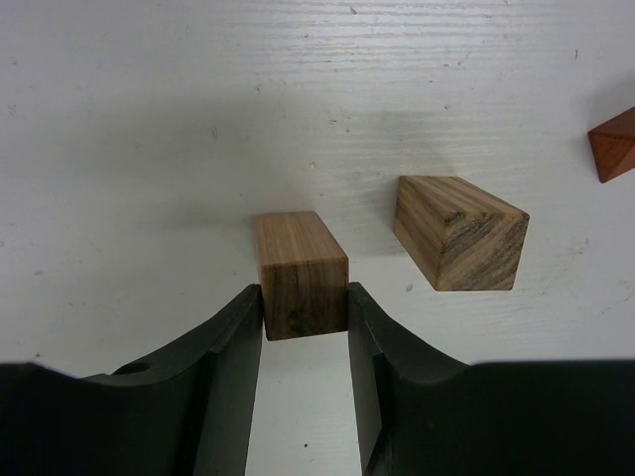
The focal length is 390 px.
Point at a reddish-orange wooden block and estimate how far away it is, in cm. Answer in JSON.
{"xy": [611, 139], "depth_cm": 17.2}
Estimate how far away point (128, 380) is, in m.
0.06
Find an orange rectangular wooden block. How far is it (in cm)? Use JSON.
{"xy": [303, 260], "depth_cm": 12.8}
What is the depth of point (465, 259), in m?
0.14
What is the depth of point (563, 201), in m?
0.19
